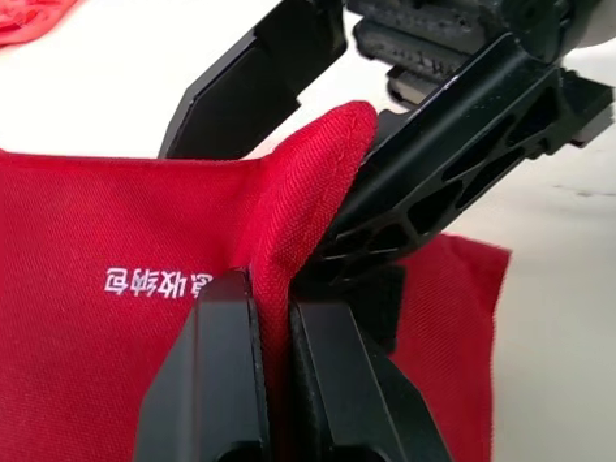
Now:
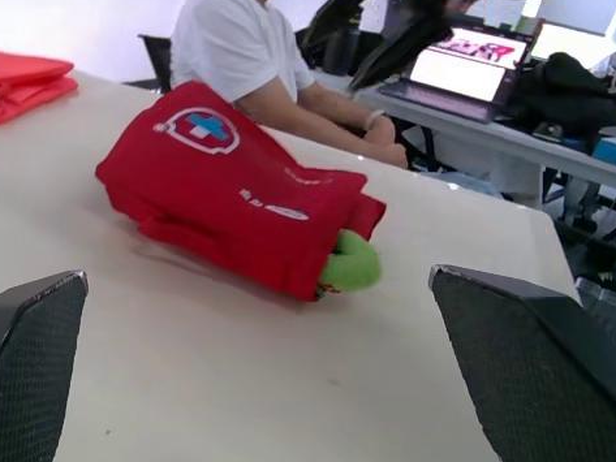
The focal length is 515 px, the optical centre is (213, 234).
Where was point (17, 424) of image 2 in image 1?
on the gripper
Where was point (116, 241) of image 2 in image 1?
hidden
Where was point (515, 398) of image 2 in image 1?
on the gripper
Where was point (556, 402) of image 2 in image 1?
on the gripper
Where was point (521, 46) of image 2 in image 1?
out of view
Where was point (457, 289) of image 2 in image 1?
on the gripper
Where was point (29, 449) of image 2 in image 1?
on the gripper
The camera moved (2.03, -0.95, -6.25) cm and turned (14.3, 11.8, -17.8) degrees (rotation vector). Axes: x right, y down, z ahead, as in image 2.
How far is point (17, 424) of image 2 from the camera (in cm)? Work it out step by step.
In image 1: it moves with the camera, so can't triangulate
Estimated depth ≈ 6.9 cm
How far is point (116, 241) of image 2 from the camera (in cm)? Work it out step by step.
In image 1: hidden, so can't triangulate
Estimated depth ≈ 37.1 cm
